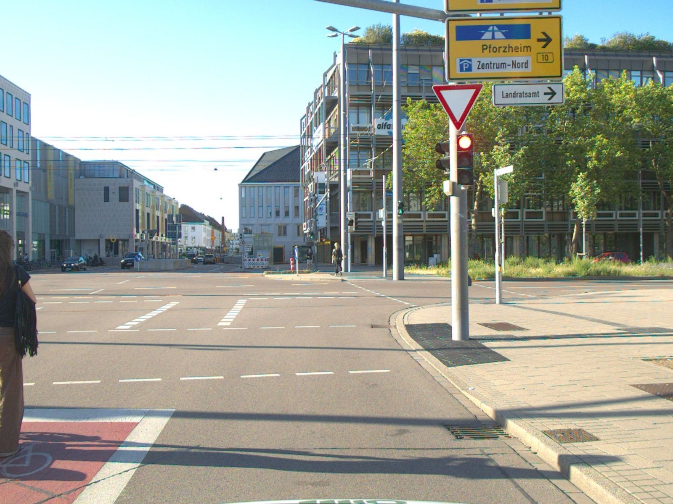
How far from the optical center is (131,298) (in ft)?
67.0

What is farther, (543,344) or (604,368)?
(543,344)

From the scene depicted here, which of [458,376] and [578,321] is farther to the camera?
[578,321]

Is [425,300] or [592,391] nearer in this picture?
[592,391]

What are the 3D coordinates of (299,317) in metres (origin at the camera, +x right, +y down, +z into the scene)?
(-0.82, 1.36, 14.85)

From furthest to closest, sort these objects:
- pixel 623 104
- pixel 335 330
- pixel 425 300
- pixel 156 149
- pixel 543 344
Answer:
pixel 623 104, pixel 156 149, pixel 425 300, pixel 335 330, pixel 543 344

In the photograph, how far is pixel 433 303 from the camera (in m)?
19.1

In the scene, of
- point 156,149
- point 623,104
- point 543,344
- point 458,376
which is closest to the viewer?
point 458,376

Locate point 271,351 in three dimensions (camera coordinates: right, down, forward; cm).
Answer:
(-96, 139, 996)

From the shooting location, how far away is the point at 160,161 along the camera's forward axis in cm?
3338

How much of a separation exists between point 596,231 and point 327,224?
29928 millimetres

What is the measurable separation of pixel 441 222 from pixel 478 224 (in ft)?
13.8

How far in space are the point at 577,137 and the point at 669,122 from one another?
33.0 ft

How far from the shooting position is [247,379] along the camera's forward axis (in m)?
7.87

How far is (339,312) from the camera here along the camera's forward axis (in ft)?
52.8

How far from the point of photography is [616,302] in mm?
18072

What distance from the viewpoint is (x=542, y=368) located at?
845 cm

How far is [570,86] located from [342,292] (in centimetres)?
1311

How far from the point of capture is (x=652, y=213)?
71458mm

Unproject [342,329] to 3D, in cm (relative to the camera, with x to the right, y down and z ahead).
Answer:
(11, 142, 1303)

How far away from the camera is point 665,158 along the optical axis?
2307 inches

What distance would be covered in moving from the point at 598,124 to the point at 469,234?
52.9 feet

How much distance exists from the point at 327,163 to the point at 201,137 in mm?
42460
